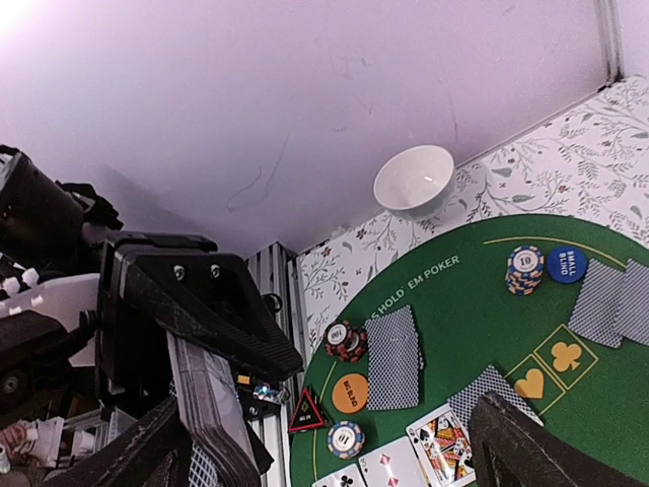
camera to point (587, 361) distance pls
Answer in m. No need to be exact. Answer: About 0.25 meters.
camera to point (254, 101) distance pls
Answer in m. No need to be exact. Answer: About 0.46 meters.
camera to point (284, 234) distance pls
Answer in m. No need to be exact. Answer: About 0.63 meters.
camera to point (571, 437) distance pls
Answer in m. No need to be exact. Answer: About 0.22 meters.
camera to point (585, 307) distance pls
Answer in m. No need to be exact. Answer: About 0.27 meters.
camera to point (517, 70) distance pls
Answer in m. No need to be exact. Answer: About 0.45 meters.
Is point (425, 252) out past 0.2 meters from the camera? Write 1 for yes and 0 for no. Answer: 1
